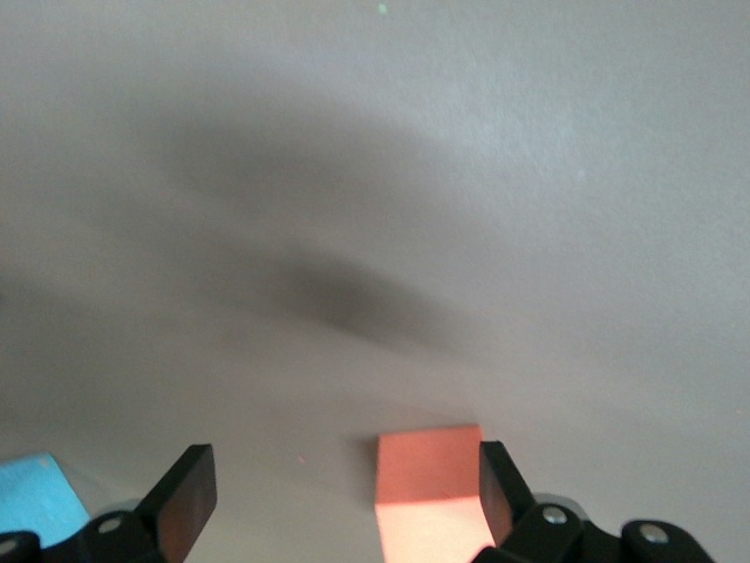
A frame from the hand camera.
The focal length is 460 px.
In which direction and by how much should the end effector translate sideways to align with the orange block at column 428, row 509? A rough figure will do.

Close to 4 centimeters right.

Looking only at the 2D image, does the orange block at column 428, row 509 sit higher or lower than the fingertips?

The orange block at column 428, row 509 is lower in the 2D image.

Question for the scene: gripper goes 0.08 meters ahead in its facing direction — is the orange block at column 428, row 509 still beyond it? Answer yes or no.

no

